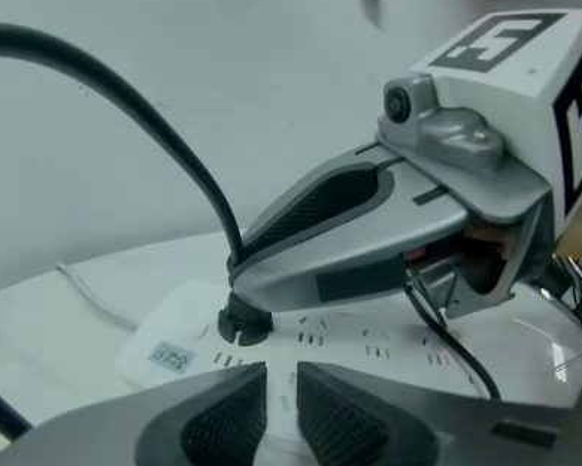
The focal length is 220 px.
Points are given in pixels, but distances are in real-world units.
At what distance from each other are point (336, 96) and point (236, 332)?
486mm

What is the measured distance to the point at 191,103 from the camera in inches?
11.00

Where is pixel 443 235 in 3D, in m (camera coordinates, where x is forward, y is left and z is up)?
(0.072, -0.054, 0.000)

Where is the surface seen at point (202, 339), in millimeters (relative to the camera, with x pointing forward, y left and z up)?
(125, 55, -66)

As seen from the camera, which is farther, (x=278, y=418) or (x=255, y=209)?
(x=255, y=209)

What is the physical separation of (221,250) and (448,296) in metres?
0.260

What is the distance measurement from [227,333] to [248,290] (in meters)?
0.051

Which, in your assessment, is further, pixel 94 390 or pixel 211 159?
pixel 211 159

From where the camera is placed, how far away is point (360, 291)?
0.294 feet

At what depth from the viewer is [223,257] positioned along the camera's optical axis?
27.6cm

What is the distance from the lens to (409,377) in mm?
122

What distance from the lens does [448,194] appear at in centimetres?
7.6

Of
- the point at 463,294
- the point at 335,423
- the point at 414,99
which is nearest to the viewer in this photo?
the point at 335,423

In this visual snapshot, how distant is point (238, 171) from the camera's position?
360 millimetres

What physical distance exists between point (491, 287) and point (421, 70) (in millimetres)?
114

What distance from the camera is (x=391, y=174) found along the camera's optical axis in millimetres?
102

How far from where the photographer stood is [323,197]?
0.132 m
